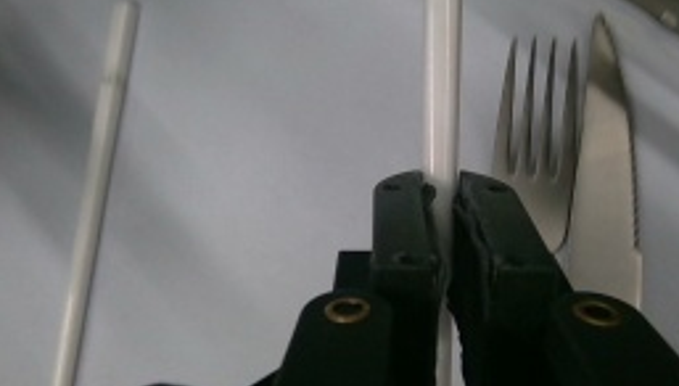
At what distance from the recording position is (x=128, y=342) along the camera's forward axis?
203 mm

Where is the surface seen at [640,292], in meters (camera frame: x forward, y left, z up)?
(0.154, -0.084, -0.028)

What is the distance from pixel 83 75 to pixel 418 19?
134 mm

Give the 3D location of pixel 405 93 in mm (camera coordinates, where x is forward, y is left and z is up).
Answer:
(188, -22, 33)

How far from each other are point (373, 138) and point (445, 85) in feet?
0.320

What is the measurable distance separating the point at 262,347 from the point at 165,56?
114 millimetres

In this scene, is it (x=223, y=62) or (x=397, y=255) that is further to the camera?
(x=223, y=62)

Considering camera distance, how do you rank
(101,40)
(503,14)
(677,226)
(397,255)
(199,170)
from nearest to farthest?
(397,255) → (677,226) → (503,14) → (199,170) → (101,40)

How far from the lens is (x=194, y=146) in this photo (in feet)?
0.688

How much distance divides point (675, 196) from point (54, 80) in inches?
8.96

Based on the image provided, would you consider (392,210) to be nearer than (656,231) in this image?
Yes

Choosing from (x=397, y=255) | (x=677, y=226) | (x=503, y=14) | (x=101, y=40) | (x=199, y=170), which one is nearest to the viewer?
(x=397, y=255)

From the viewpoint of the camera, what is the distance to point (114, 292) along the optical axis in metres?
0.209

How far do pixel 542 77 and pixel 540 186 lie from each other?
0.035 metres

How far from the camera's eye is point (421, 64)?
0.188 metres

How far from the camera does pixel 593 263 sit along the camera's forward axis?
0.516 ft

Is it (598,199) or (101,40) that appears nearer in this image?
(598,199)

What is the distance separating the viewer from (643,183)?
160mm

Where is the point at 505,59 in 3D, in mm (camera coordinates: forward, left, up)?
(179, -53, 43)

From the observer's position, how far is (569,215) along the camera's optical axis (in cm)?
16.3

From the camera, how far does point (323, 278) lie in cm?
18.4

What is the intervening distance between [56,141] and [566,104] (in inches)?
7.39

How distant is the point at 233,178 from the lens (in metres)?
0.202
